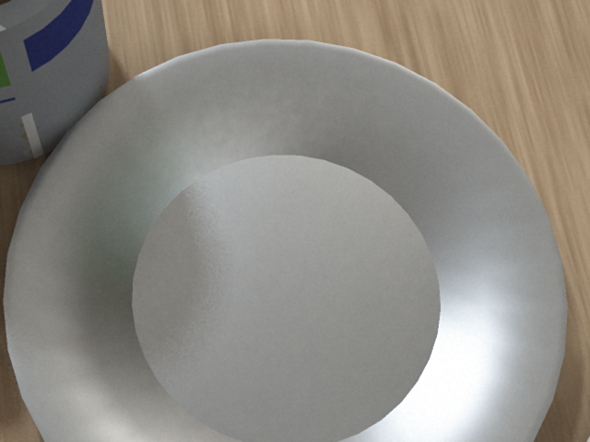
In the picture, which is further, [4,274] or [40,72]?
[4,274]

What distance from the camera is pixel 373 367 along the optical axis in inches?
14.43

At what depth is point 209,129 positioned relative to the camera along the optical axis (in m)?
0.39

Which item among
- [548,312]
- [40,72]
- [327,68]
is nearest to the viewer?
[40,72]

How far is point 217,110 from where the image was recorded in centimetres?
39.0

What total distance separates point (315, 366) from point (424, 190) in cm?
7.5

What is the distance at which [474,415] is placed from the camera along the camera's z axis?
35.5 cm

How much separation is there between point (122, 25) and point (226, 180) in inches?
3.02

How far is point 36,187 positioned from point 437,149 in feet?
0.46

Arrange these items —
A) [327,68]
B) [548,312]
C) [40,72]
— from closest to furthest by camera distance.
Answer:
[40,72]
[548,312]
[327,68]

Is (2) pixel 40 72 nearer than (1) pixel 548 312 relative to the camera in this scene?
Yes

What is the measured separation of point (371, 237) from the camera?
15.13 inches

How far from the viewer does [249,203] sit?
15.18 inches

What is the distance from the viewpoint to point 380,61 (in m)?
0.40

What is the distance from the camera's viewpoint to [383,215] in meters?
0.39

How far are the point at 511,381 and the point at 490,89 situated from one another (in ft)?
0.39

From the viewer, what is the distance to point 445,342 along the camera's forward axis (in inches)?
14.59

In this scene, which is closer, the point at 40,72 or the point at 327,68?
the point at 40,72

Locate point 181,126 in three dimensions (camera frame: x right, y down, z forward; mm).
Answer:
(-40, -33, 387)

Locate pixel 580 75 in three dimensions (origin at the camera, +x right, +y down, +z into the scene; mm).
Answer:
(110, -56, 422)

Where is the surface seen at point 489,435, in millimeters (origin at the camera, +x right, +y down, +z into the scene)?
(62, 68, 350)

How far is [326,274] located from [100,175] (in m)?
0.09

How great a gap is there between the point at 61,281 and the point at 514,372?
15.2cm
